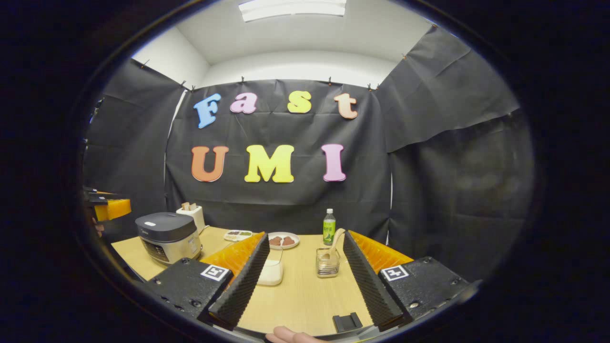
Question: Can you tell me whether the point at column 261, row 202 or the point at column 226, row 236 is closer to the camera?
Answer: point at column 226, row 236

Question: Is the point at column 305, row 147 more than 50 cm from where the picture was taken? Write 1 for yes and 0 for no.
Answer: 1

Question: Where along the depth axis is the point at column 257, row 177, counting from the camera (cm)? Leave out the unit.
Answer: 106.2

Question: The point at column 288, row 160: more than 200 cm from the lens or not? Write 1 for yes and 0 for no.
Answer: 0

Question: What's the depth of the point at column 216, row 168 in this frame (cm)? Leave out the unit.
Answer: 100.2

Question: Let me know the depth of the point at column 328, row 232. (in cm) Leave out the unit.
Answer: 71.6

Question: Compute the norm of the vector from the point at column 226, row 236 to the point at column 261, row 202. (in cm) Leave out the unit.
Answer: 39.1

